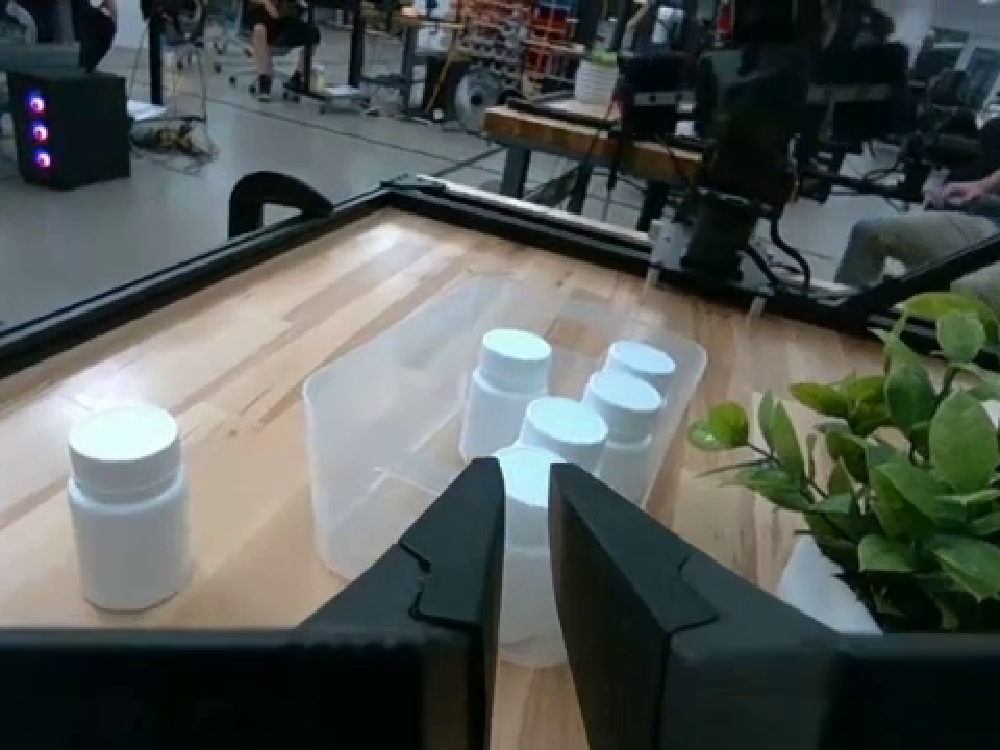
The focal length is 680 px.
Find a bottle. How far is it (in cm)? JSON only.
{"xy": [126, 486], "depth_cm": 23.0}
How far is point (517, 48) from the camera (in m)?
4.25
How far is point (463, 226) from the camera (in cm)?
77.2
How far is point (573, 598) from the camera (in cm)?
9.0
